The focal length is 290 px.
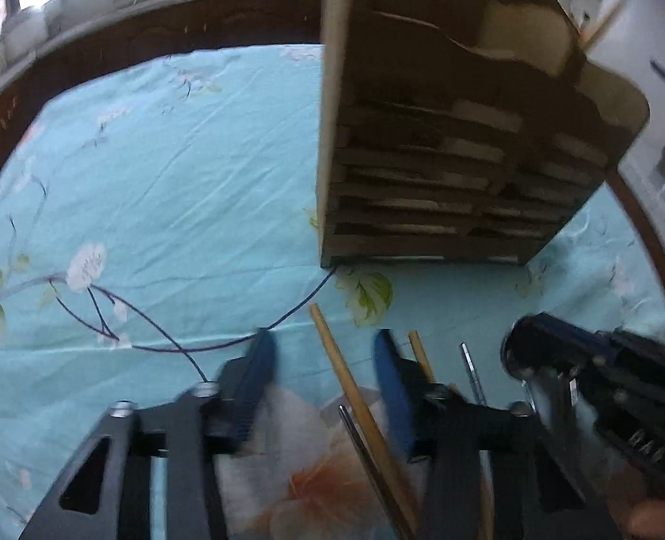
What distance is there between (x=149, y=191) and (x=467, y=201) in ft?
0.601

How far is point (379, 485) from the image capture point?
0.320 feet

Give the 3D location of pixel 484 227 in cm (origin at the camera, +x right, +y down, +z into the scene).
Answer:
(7.5, -2.1, 13.0)

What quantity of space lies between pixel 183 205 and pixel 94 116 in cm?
21.5

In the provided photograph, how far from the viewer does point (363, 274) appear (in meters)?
0.148

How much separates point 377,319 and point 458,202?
6.5cm

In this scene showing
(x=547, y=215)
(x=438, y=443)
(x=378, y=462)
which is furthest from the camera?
(x=547, y=215)

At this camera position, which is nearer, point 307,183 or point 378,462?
point 378,462

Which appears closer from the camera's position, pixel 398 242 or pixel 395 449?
pixel 395 449

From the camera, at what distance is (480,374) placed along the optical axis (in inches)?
5.00

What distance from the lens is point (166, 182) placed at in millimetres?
164

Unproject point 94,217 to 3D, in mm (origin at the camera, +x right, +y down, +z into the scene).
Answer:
(-156, -34, 144)

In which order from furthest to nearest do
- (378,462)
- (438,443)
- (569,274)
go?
(569,274)
(378,462)
(438,443)

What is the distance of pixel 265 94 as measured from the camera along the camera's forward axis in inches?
9.00

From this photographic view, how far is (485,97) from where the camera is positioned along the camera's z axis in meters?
0.068

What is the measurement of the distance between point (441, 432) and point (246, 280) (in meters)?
0.109

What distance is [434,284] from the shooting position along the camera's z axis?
0.150 m

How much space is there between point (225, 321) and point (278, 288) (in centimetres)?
3.0

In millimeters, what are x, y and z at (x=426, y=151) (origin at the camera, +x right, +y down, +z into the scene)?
(32, -39, 89)

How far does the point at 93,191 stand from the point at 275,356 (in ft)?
0.583

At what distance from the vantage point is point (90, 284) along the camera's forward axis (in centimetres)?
12.2

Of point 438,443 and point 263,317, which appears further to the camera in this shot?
point 263,317

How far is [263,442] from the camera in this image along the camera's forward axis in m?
0.103
